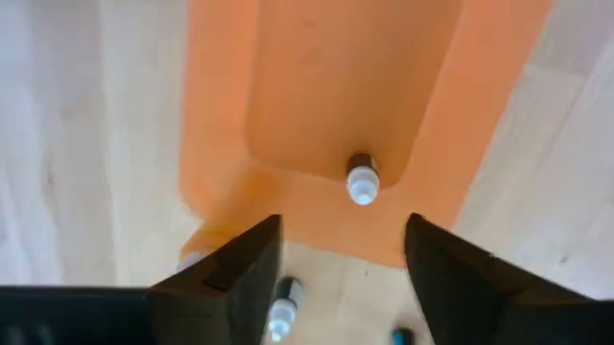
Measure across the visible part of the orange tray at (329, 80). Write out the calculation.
Actual size ≈ 19.4 cm
Opposite edges: (183, 132), (491, 132)
Size in the image = 491 - 183 = 308 px
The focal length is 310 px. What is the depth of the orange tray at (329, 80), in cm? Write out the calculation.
Depth = focal length * actual size / size in the image = 310 * 19.4 / 308 = 19.5 cm
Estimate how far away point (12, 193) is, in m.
0.240
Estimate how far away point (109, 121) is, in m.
0.209
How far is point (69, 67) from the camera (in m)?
0.198
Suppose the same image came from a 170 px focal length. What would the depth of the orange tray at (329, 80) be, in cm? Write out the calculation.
Depth = focal length * actual size / size in the image = 170 * 19.4 / 308 = 10.7 cm
